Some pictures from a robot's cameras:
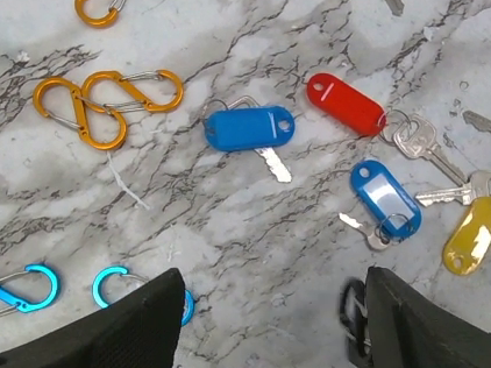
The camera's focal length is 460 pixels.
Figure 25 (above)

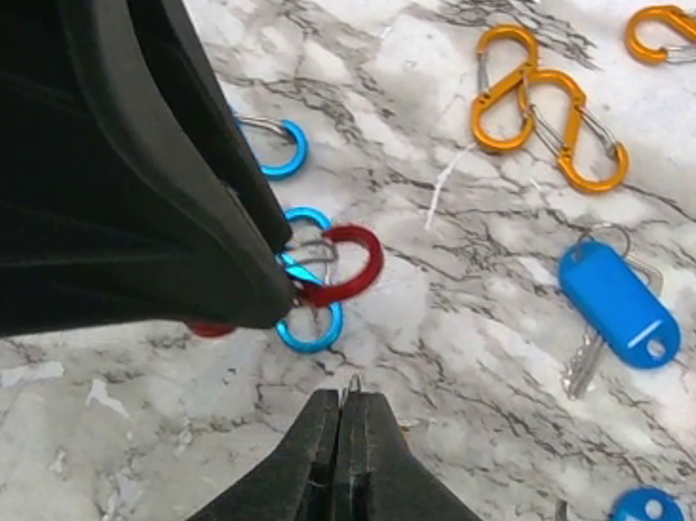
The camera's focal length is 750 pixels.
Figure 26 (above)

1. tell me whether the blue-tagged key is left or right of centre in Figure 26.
Right.
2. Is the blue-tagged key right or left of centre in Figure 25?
Right.
